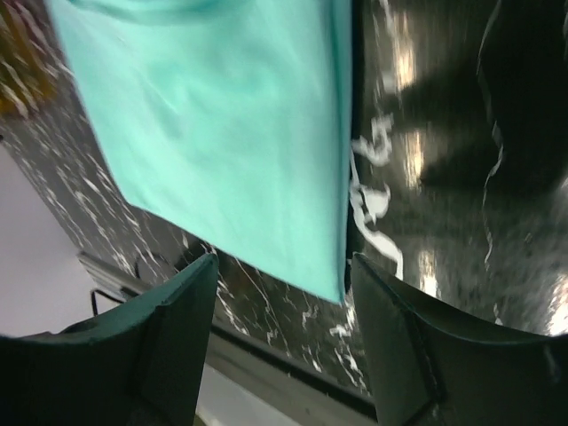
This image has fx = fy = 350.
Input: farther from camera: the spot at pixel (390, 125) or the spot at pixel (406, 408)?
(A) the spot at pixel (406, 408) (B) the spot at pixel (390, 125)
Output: B
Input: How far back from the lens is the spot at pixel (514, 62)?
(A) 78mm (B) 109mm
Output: B
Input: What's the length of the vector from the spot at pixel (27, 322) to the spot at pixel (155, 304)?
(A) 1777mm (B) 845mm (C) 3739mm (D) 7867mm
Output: B
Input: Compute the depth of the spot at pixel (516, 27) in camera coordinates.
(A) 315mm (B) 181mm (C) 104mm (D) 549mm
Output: C
